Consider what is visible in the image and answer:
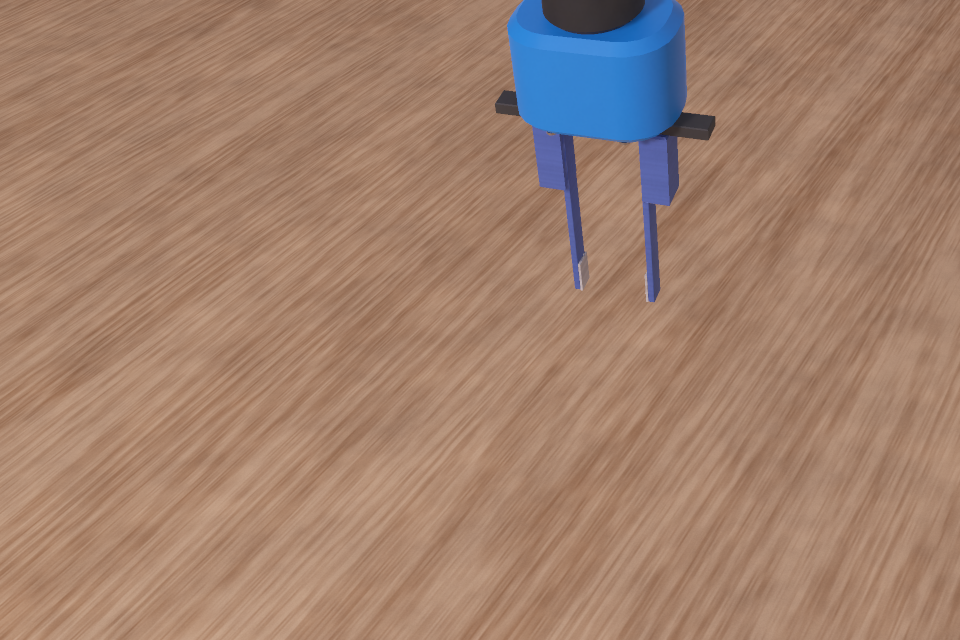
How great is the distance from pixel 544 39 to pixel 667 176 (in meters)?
0.09

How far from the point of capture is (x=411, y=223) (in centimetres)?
111.2

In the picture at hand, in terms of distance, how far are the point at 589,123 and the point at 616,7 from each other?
0.05 meters

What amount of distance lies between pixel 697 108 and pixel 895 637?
2.195ft

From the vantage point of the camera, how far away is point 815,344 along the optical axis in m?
0.93

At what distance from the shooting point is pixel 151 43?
1502mm

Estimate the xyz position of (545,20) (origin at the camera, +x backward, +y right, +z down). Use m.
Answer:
(-0.583, 0.028, -0.127)

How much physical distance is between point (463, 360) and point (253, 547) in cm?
21.7

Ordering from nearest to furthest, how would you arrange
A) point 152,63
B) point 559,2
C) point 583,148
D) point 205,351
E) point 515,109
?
1. point 559,2
2. point 515,109
3. point 205,351
4. point 583,148
5. point 152,63

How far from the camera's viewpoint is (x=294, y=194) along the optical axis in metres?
1.17

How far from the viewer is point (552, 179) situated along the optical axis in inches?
25.54

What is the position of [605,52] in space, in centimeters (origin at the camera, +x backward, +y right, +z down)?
(-56.5, 5.2, -11.0)

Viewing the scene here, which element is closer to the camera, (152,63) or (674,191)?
(674,191)

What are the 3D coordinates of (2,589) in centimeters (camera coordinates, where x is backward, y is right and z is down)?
(-77.4, -26.9, 15.2)

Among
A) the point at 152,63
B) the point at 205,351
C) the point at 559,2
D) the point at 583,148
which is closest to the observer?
the point at 559,2

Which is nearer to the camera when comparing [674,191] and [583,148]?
[674,191]

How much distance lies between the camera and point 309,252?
1.08 m

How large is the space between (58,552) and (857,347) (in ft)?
1.73

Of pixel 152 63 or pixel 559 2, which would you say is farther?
pixel 152 63

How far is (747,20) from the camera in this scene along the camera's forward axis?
1.45 meters

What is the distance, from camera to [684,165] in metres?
1.17

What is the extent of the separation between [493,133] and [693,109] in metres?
0.19

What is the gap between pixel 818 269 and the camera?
101.2cm
